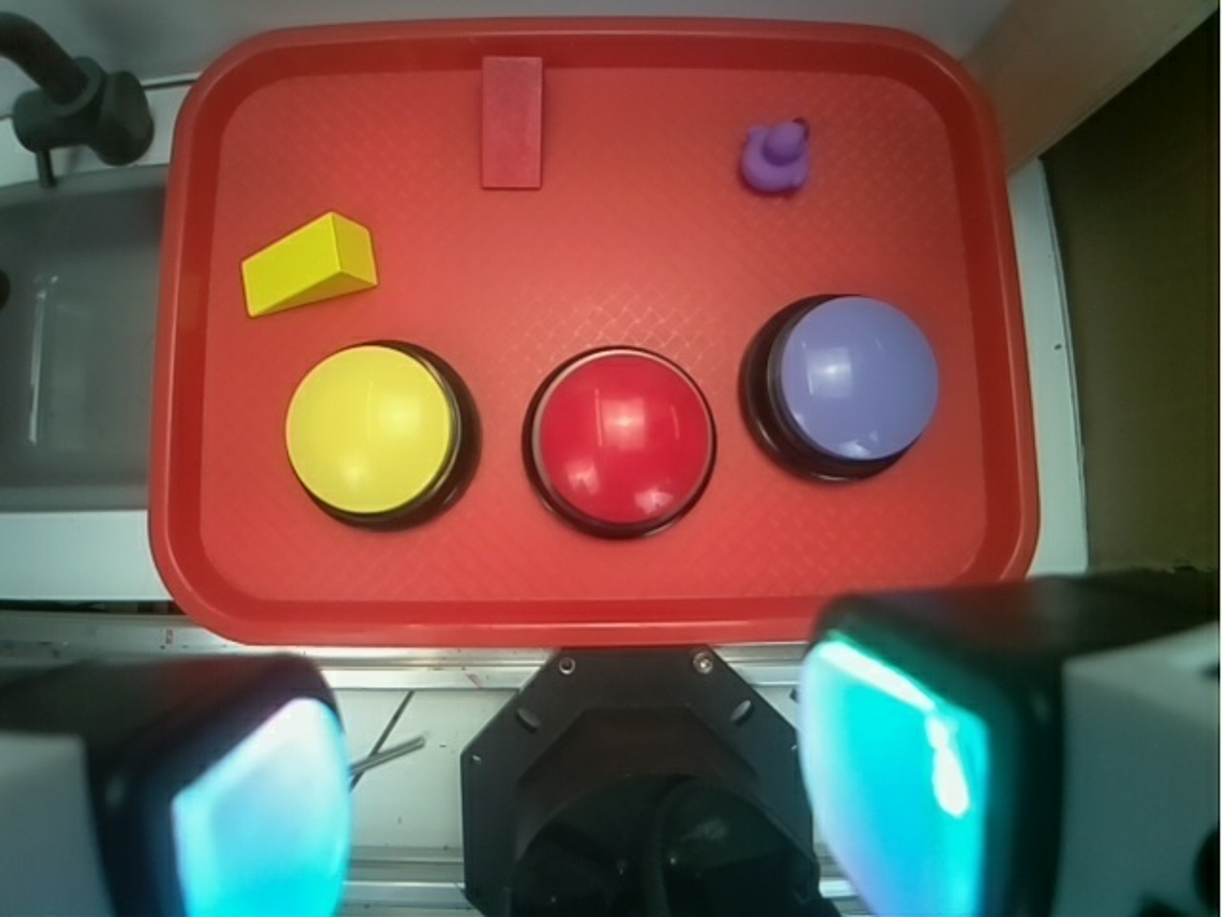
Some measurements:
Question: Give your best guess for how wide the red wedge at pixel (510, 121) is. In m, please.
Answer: 0.028m.

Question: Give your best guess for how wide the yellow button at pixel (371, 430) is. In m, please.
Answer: 0.069m.

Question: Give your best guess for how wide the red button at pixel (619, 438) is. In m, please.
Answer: 0.078m.

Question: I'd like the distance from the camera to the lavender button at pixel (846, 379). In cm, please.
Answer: 26.6cm.

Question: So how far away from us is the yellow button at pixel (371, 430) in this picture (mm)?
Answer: 258mm.

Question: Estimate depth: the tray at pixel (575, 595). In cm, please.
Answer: 28.9cm.

